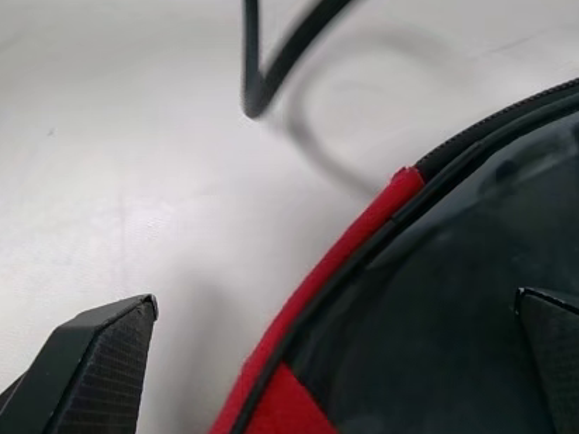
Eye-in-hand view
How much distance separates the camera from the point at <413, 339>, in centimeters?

10.2

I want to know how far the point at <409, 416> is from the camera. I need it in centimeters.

9.5

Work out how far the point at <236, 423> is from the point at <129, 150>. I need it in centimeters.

9.3

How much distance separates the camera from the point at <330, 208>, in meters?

0.139

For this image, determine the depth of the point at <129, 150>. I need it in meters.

0.158

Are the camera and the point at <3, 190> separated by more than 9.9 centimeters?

yep

